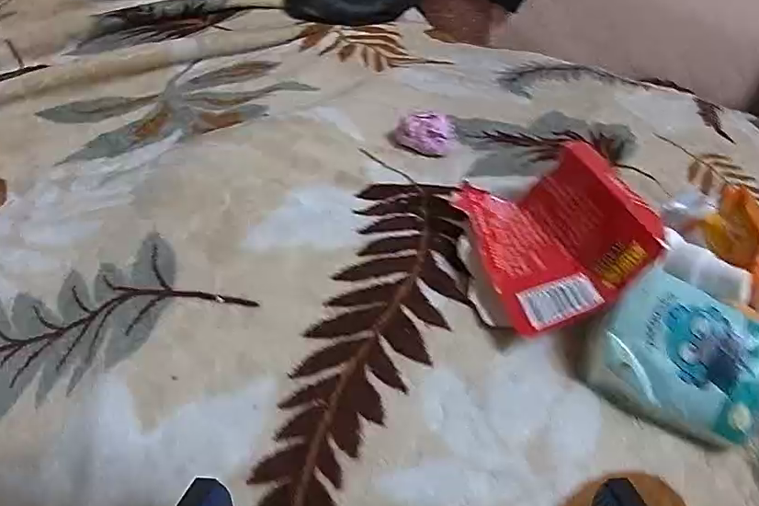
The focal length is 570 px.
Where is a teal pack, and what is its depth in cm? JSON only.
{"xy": [678, 362], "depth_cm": 20.4}
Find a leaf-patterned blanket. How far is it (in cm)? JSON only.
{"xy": [68, 312], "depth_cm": 18.8}
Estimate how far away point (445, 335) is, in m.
0.224
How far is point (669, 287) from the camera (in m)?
0.209
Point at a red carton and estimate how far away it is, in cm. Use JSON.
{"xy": [559, 247], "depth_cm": 23.7}
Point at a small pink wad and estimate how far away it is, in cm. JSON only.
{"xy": [424, 130], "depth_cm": 30.8}
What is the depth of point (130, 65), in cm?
32.6
